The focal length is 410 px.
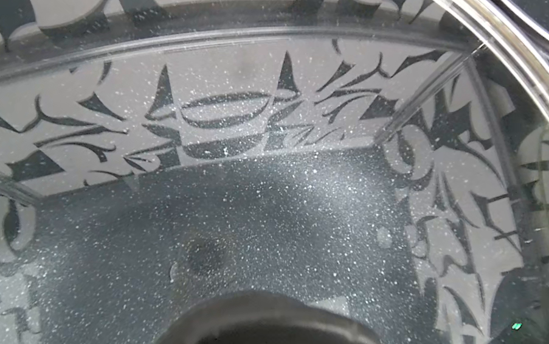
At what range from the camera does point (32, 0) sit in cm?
12.6

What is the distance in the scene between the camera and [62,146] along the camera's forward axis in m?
0.175

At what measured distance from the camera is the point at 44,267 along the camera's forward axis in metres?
0.190

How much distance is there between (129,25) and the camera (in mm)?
145

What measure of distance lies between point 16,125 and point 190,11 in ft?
0.272

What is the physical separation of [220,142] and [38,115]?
7.8 centimetres

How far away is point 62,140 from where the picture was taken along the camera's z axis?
173 mm

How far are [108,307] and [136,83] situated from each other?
10.4 cm

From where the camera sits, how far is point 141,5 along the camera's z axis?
0.466 ft

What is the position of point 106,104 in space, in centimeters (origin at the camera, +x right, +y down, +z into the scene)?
(-7.0, -2.6, 16.9)

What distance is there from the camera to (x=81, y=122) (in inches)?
6.71

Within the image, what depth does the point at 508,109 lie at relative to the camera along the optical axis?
162 mm

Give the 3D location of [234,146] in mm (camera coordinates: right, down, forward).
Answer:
(-20, -11, 197)

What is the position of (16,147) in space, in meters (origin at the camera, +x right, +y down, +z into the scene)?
(-0.108, -0.009, 0.167)

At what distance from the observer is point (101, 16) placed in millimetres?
139

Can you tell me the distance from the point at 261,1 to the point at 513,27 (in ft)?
0.294
